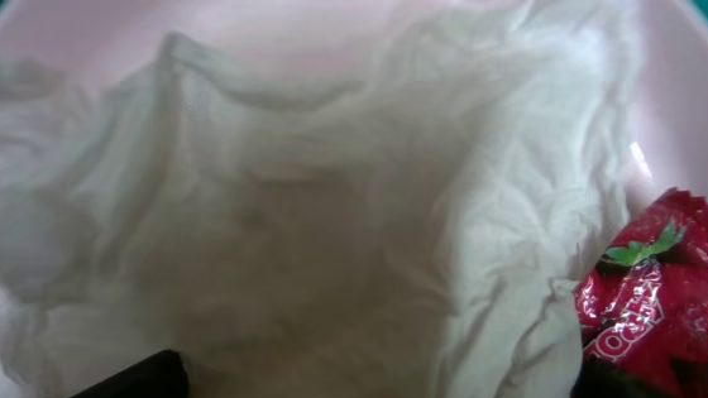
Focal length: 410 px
Is the target, the crinkled red wrapper, left or right of where the fingers are?
A) right B) left
A
